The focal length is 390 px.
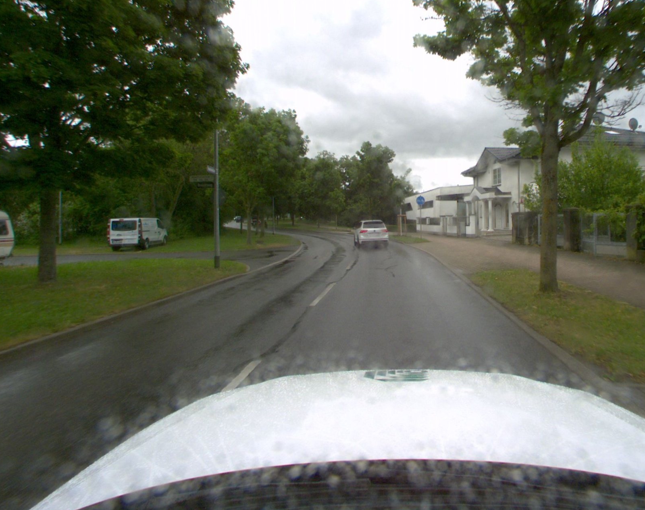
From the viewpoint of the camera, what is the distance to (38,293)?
29.7ft

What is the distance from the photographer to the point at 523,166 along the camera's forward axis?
28160mm

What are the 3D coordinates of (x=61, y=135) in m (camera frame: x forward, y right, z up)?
(10.46, -6.13, 2.89)

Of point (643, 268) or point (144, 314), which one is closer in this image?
point (144, 314)

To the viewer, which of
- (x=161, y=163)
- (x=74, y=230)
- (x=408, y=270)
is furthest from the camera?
(x=74, y=230)

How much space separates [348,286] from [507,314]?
4.22 metres

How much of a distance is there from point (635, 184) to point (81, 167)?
19.8 metres

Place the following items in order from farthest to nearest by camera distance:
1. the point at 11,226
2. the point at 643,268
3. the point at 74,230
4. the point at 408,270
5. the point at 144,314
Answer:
1. the point at 74,230
2. the point at 11,226
3. the point at 408,270
4. the point at 643,268
5. the point at 144,314

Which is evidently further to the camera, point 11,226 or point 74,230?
point 74,230

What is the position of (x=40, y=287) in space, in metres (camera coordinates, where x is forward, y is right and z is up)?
(9.75, -5.91, -0.63)

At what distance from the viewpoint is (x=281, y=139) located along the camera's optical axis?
25.2m

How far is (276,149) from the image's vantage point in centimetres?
2367

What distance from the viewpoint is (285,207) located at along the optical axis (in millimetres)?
69967

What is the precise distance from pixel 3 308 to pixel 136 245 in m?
19.5

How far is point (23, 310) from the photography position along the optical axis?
23.9ft

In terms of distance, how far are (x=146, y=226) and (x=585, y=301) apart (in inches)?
1008

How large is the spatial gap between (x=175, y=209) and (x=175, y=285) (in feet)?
84.9

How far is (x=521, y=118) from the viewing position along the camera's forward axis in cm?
768

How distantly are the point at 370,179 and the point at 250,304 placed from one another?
3207 centimetres

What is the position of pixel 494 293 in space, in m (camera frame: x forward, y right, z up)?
(7.24, 3.37, -0.74)

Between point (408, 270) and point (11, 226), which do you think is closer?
point (408, 270)

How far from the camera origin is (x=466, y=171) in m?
37.8

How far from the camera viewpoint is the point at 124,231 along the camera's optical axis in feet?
83.6
